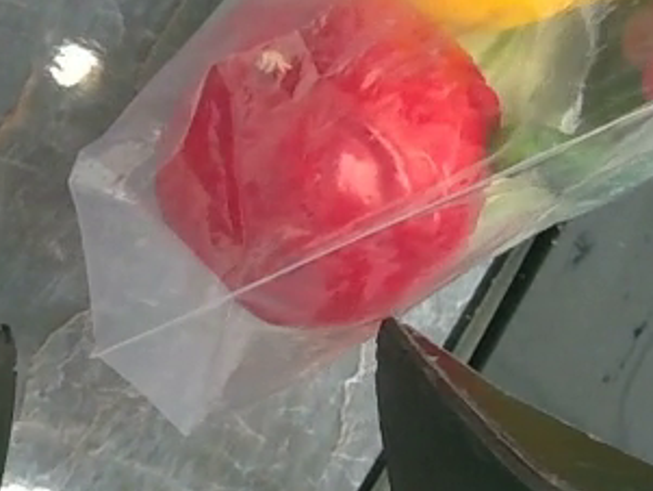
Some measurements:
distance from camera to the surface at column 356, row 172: 6 inches
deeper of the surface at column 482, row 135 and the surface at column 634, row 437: the surface at column 634, row 437
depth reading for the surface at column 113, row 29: 11 inches
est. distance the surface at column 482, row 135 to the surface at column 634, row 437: 10 inches
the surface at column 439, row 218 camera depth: 7 inches
